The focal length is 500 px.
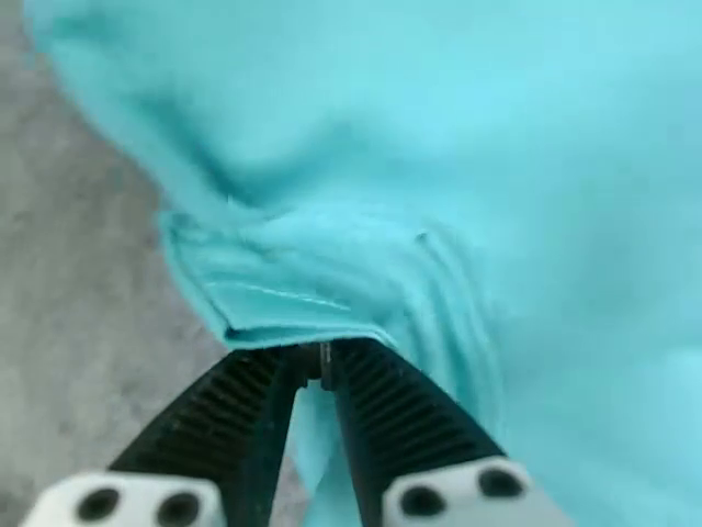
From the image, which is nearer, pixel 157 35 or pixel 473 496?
pixel 473 496

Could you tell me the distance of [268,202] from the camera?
4.91 inches

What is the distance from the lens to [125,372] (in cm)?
16.6

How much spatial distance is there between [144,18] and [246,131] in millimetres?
31

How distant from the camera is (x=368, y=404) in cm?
9.9

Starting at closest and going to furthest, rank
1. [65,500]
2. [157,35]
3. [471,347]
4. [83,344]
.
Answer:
[65,500] → [157,35] → [471,347] → [83,344]

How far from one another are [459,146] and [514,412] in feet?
0.262

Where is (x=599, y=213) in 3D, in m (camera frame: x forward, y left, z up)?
(0.120, -0.061, 0.010)

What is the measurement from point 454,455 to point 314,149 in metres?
0.073

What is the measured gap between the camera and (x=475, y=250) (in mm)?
127

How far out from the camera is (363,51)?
0.109 m

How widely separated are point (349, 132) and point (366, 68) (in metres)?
0.014

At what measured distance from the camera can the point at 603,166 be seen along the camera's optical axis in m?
0.115

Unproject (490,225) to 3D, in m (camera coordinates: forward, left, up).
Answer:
(0.124, -0.036, 0.008)

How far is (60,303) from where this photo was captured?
15.4 cm

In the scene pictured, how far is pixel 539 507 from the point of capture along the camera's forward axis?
0.238 ft

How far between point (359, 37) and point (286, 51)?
16mm

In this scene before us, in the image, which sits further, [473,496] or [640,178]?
[640,178]

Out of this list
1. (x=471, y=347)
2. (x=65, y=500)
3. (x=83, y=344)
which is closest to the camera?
(x=65, y=500)

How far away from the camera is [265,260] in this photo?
0.128m

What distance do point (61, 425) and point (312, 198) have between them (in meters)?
0.134

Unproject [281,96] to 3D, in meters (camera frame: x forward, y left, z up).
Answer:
(0.114, 0.015, 0.037)
